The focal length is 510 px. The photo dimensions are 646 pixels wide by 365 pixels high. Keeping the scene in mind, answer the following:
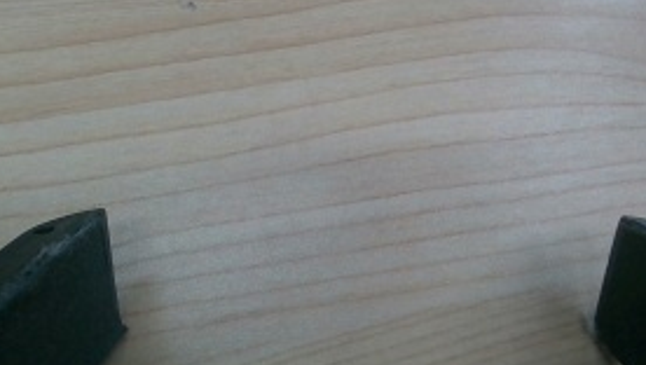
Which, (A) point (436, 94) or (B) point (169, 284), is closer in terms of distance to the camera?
(B) point (169, 284)

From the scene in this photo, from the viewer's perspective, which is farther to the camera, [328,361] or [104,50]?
[104,50]

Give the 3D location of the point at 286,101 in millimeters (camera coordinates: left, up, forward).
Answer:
(9, 19, 122)

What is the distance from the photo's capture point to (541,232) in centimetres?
10.9

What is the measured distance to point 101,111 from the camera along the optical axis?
0.118 meters

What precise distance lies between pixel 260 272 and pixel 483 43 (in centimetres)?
8.2

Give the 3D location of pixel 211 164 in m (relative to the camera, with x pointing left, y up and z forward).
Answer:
(0.025, 0.004, 0.113)

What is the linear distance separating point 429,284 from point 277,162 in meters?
0.042

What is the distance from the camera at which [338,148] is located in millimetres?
117

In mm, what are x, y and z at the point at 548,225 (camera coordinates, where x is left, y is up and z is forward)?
(-49, -9, 110)

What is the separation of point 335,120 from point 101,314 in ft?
0.218

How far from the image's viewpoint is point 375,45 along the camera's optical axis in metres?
0.131

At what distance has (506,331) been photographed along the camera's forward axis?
99mm

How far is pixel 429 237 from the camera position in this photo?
0.353 ft

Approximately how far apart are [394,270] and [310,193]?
0.025m

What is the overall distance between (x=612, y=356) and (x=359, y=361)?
1.96 inches

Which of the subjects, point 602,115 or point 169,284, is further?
point 602,115

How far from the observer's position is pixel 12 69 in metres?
0.122

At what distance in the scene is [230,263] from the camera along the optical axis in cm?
10.2

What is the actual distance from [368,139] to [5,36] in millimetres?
94

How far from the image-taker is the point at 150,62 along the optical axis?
12.5 centimetres
